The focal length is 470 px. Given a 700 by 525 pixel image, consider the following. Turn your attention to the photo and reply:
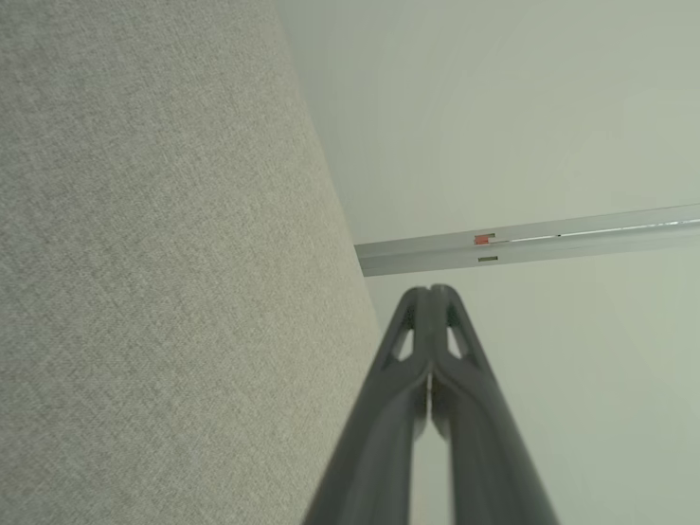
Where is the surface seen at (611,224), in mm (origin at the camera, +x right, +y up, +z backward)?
(410, 62, -679)

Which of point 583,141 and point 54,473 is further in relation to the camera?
point 583,141

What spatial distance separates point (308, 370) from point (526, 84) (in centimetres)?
52.2

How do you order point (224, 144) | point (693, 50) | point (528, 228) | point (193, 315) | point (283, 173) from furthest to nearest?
point (528, 228), point (693, 50), point (283, 173), point (224, 144), point (193, 315)

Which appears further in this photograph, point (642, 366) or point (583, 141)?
point (642, 366)

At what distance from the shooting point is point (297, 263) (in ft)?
1.11

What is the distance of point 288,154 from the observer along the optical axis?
347mm

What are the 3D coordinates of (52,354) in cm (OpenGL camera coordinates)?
(-10.2, -3.2, -17.1)

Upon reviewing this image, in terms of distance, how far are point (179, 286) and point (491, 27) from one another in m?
0.57

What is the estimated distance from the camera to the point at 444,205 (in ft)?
2.46

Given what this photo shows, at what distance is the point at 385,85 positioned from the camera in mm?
682

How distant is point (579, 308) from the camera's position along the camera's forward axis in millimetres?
760

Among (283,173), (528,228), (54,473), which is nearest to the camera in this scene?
(54,473)

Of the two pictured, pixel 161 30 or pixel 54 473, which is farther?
pixel 161 30

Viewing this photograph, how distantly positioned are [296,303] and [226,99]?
0.14 m

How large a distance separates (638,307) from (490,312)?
0.25 meters

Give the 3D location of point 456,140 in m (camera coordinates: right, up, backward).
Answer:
(0.162, 0.187, -0.693)

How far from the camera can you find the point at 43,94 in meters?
0.18

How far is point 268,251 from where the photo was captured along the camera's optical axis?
302 millimetres

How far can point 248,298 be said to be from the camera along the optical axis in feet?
0.91

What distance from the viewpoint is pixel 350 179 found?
76.8 centimetres

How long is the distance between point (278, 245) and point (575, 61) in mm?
525

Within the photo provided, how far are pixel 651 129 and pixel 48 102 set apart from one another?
701 mm
